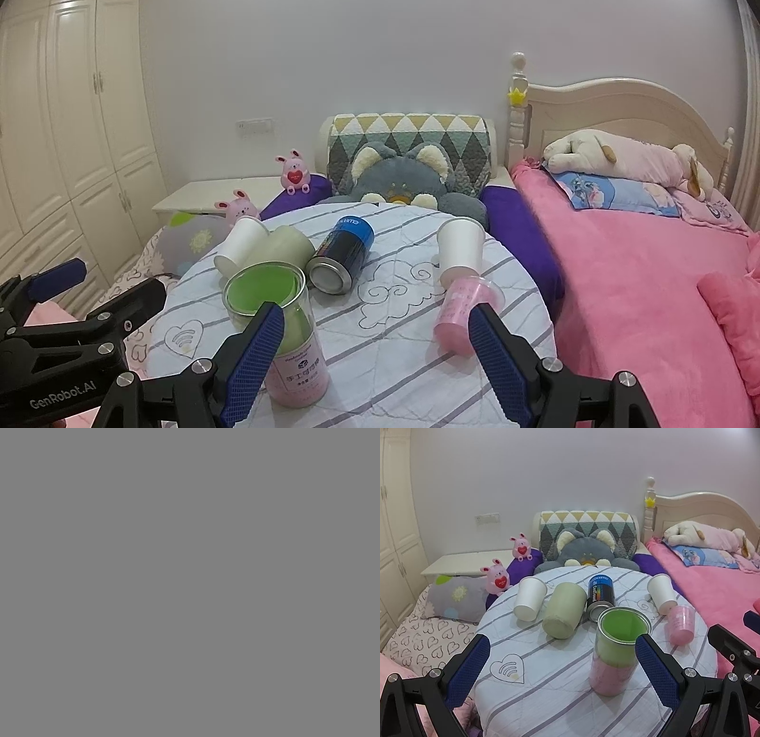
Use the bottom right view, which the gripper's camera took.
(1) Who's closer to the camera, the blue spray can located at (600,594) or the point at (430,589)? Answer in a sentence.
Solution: The blue spray can located at (600,594) is nearer.
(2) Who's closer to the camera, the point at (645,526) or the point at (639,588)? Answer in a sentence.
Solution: The point at (639,588) is nearer.
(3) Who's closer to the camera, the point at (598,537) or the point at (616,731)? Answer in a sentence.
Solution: The point at (616,731) is nearer.
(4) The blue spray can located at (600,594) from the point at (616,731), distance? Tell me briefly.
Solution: Somewhere around 262 millimeters.
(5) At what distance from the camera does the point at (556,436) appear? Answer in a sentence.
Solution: It's roughly 913 millimeters from the lens.
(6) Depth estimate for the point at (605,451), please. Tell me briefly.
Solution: Maybe 958 millimeters.
